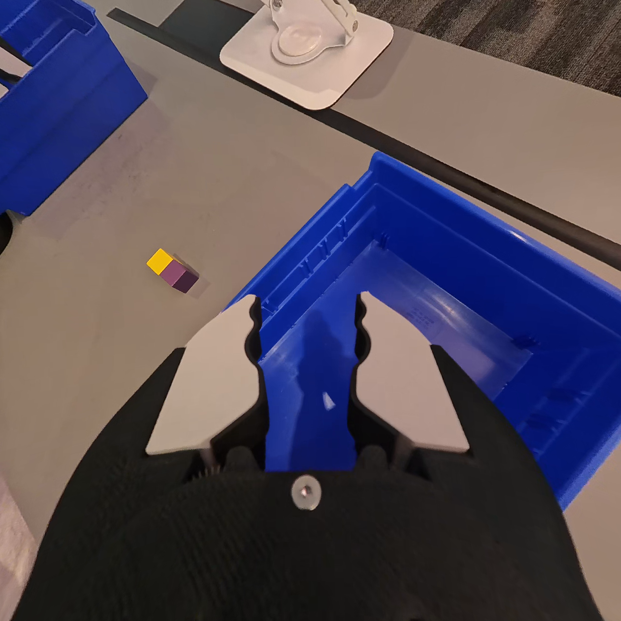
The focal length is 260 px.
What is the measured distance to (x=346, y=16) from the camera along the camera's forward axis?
1.062 ft

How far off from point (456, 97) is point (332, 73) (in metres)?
0.17

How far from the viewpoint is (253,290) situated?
0.631ft

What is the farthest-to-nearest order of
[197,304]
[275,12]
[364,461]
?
1. [275,12]
2. [197,304]
3. [364,461]

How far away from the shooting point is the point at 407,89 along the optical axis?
13.00 inches

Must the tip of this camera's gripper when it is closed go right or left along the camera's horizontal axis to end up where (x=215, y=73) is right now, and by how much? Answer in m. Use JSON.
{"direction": "left", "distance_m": 0.145}

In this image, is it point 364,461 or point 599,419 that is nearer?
point 364,461

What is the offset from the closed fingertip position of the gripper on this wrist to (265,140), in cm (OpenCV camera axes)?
(-6.0, -22.4, 20.7)

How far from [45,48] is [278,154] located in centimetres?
45.6

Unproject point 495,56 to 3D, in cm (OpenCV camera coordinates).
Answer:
(82.8, -113.7, 116.4)

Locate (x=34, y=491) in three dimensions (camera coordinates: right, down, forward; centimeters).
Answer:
(-30.8, 20.2, 29.0)

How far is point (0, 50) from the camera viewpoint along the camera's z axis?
1.098 ft

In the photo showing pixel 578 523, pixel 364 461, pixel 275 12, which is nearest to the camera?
pixel 364 461

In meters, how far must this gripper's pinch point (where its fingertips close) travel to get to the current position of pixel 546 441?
0.17

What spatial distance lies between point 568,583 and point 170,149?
19.80 inches

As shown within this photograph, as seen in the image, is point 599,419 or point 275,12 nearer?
point 599,419

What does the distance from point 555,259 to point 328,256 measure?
6.11 inches

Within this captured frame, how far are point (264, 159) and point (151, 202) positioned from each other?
0.552ft

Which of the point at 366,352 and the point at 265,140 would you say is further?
the point at 265,140

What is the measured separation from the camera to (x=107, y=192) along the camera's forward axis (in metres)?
0.38

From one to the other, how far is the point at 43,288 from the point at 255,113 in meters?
0.38

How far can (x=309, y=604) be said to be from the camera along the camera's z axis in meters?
0.04

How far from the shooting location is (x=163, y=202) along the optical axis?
35.8 cm

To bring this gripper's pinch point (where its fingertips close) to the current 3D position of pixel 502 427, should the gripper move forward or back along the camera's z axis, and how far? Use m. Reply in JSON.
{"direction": "back", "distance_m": 0.079}

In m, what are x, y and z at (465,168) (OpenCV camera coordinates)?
(0.173, -0.159, 0.291)

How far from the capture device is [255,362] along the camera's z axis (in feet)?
0.35

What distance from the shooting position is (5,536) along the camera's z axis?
32.1 centimetres
